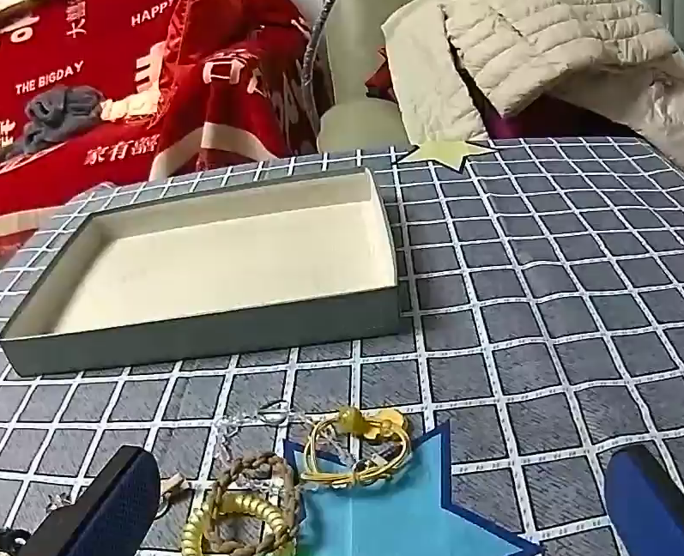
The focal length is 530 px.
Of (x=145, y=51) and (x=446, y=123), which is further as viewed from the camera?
(x=145, y=51)

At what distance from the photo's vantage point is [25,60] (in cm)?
157.3

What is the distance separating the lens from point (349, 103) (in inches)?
39.77

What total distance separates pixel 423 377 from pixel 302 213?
0.245m

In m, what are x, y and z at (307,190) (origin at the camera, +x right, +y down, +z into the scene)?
(-0.033, -0.082, 0.496)

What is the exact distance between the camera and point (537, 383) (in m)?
0.276

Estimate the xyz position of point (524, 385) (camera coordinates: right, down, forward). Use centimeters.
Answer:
(10.1, 6.0, 27.7)

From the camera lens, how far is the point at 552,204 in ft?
1.505

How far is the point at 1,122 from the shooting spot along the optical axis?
5.251 ft

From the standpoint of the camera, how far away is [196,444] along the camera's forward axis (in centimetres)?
27.4

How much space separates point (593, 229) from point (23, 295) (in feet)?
1.736

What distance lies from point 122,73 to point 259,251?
4.814 ft

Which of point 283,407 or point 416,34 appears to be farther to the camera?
point 416,34

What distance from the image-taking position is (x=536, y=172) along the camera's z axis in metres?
0.525

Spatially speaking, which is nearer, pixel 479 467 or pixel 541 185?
pixel 479 467

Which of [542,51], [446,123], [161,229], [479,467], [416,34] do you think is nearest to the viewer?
[479,467]

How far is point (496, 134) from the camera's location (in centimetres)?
78.1

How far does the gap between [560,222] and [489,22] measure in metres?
0.496

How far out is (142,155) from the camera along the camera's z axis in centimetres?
116.3

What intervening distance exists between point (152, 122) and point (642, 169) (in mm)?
1155

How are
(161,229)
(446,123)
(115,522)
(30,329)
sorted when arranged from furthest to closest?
(446,123) → (161,229) → (30,329) → (115,522)

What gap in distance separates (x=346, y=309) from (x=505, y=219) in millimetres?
198

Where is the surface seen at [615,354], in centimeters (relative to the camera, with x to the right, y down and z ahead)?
(16.4, 4.5, 28.5)
